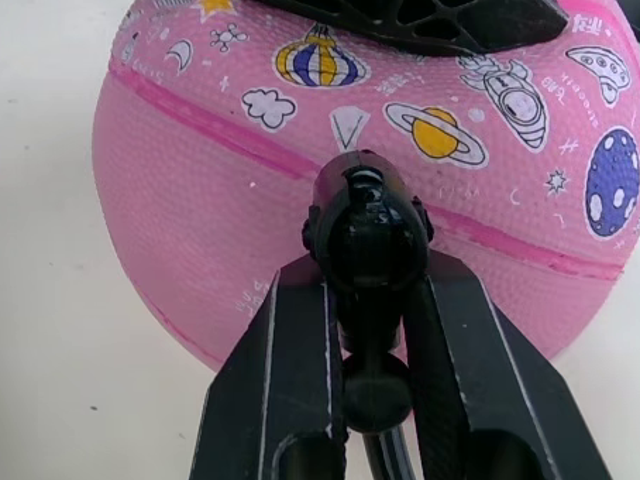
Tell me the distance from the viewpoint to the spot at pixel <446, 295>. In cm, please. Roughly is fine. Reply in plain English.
Approximately 8 cm.
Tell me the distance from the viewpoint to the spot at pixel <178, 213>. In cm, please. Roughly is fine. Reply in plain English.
Approximately 13 cm.
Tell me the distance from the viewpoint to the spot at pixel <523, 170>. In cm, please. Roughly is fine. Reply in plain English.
Approximately 12 cm.
